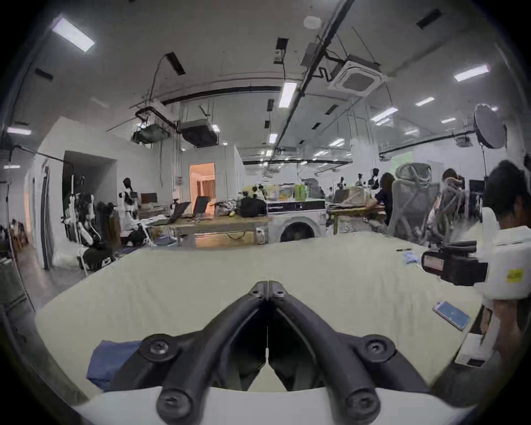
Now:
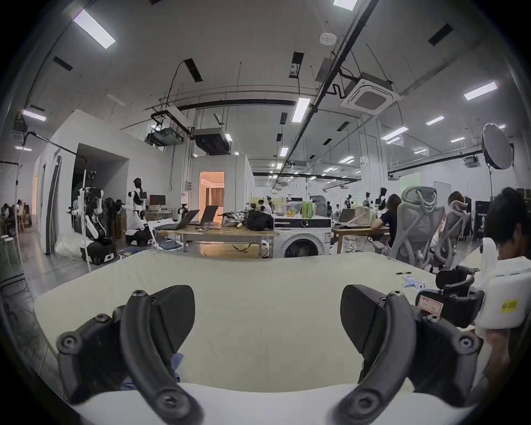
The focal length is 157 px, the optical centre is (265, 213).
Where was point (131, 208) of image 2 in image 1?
[123, 209]
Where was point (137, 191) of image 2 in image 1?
[127, 191]
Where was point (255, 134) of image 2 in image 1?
[242, 123]
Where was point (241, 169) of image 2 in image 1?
[231, 159]
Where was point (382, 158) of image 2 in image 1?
[373, 139]
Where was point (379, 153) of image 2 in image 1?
[369, 135]
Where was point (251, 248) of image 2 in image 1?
[246, 236]
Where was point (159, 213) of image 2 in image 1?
[152, 211]
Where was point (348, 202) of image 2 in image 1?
[340, 184]
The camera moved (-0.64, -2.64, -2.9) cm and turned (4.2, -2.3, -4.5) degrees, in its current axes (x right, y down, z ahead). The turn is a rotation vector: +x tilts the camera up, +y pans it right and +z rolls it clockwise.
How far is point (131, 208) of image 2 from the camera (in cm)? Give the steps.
In image 1: (123, 209)
Lens distortion: too large to triangulate
Depth by eye ≈ 267.6 cm
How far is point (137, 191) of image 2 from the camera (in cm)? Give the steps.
In image 1: (127, 191)
Lens distortion: too large to triangulate
Depth by eye ≈ 278.9 cm
